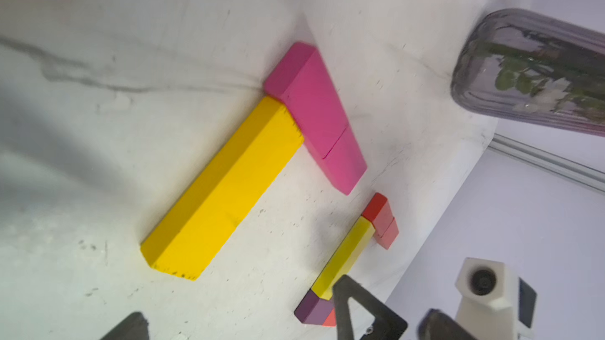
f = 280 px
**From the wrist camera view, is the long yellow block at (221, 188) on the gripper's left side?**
Yes.

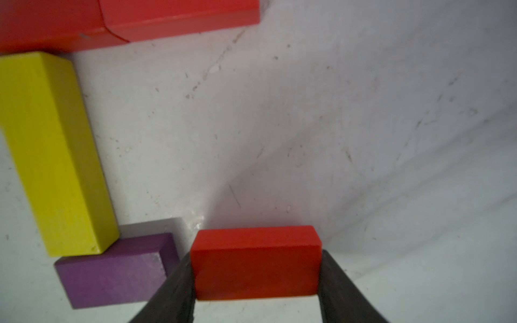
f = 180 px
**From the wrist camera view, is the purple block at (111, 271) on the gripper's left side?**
Yes.

